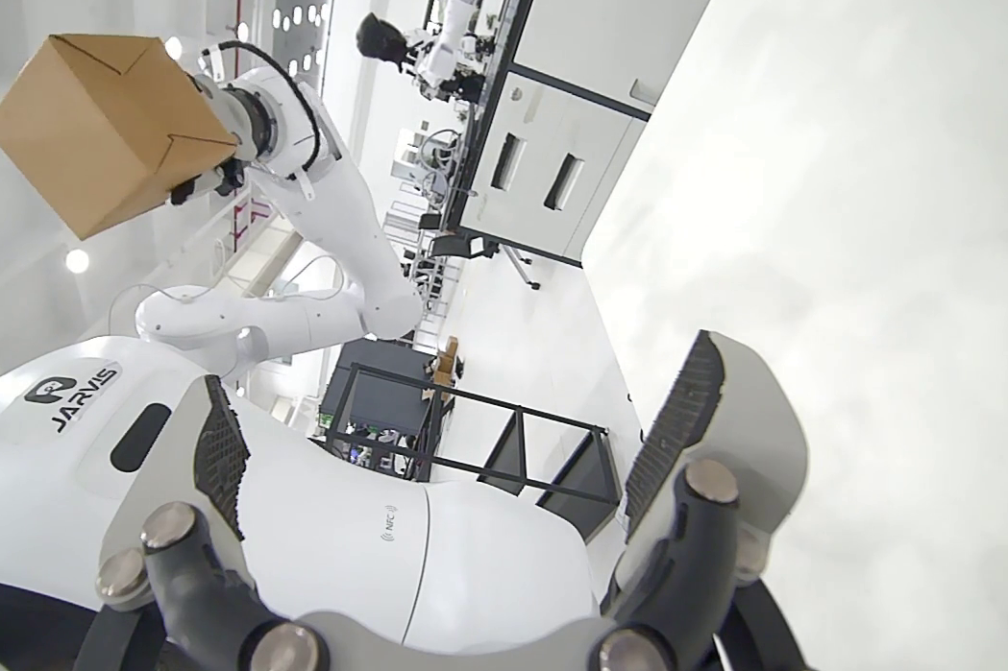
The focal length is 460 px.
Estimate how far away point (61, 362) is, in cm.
39.3
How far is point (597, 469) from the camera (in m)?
1.915
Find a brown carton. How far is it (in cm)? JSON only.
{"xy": [101, 122], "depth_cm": 22.4}
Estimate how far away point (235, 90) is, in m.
0.390
